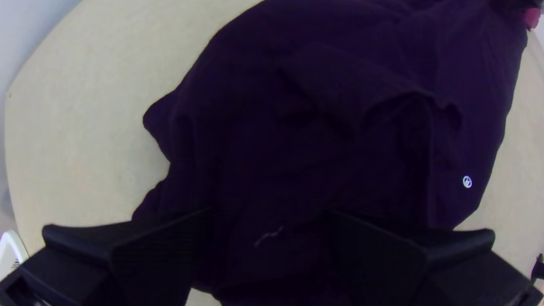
d(pixel (127,101), pixel (380,257)) (m): 0.190
camera range to pixel (97,40) (m): 0.161
pixel (195,304) vs pixel (380,257) farther: pixel (195,304)
pixel (367,33) depth (from camera) (m): 0.118
additional distance pixel (129,22) beyond pixel (352,100) (m): 0.058
depth at pixel (127,101) (m): 0.150
d(pixel (195,304), pixel (129,22)) (m): 0.255
